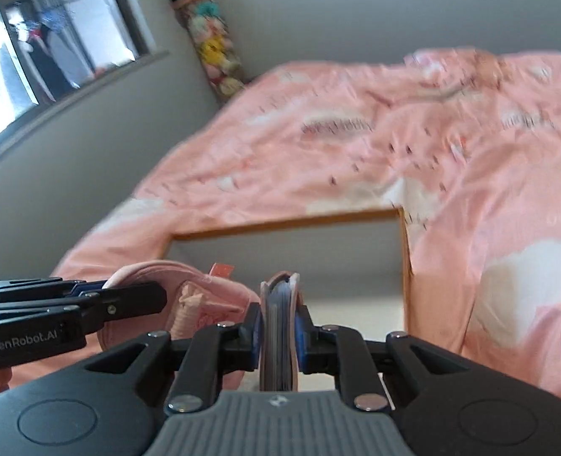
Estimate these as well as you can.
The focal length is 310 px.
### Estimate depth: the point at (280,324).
Looks like 5.2 inches.

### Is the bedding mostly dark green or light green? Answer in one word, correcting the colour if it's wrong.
Pink

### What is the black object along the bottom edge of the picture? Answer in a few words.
A black gripper

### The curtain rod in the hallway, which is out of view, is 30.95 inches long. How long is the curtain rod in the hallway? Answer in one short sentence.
The curtain rod in the hallway is 30.95 inches long.

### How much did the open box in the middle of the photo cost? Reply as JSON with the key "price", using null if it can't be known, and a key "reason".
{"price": null, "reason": "The cost of the box can't be told from the photo."}

